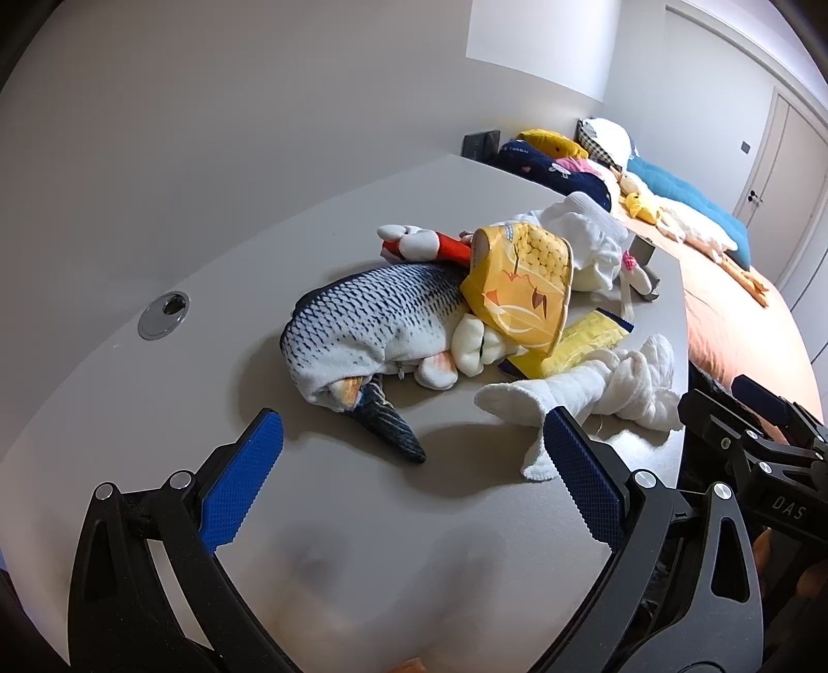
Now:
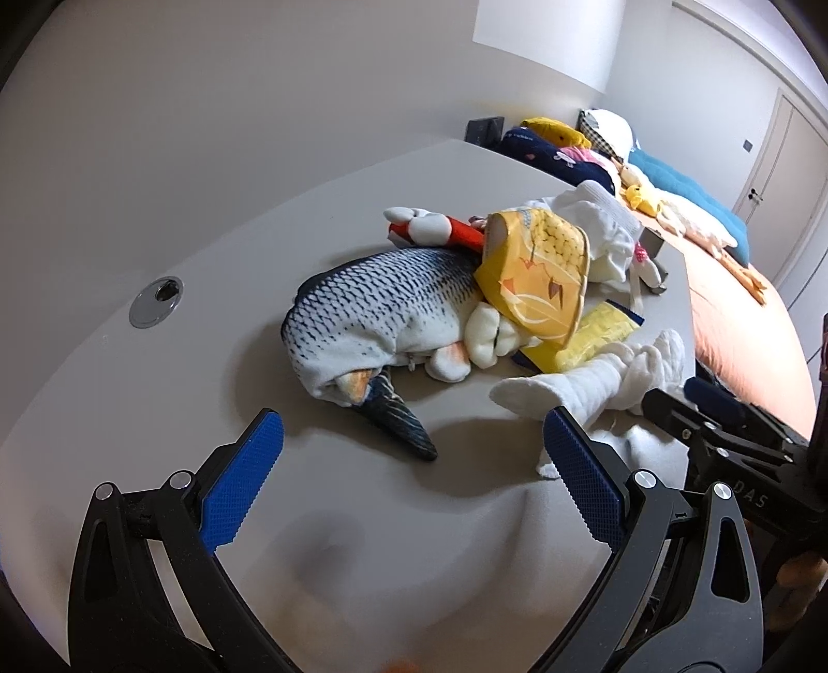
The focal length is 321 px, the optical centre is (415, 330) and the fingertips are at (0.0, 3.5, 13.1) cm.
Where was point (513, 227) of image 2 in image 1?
[495, 242]
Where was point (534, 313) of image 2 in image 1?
[518, 323]
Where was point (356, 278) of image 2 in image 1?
[348, 293]
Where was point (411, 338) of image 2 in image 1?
[399, 348]
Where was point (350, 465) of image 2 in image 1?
[344, 467]
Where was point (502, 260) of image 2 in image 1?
[484, 273]
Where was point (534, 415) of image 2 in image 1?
[518, 421]
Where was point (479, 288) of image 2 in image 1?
[465, 300]
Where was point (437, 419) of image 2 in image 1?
[425, 424]
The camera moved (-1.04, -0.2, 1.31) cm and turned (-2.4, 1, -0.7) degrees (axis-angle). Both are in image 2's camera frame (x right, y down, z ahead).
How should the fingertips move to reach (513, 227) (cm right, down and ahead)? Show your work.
Match in image 1: (495, 242)
Lens distortion: too large to triangulate
Estimated depth ≈ 18.2 cm
Right of the camera ≈ 6.0 cm
Down from the camera ≈ -6.3 cm
From the fingertips = (right, down, depth) − fingertips = (6.0, -6.3, 18.2) − (0.0, 3.5, 13.1) = (6.0, -9.8, 5.1) cm
Between the fingers? no
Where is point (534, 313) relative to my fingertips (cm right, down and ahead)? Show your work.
Match in image 1: (518, 323)
Lens distortion: too large to triangulate
Estimated depth ≈ 20.0 cm
Right of the camera ≈ 7.8 cm
Down from the camera ≈ -1.1 cm
From the fingertips = (right, down, depth) − fingertips = (7.8, -1.1, 20.0) − (0.0, 3.5, 13.1) = (7.8, -4.6, 6.9) cm
Between the fingers? no
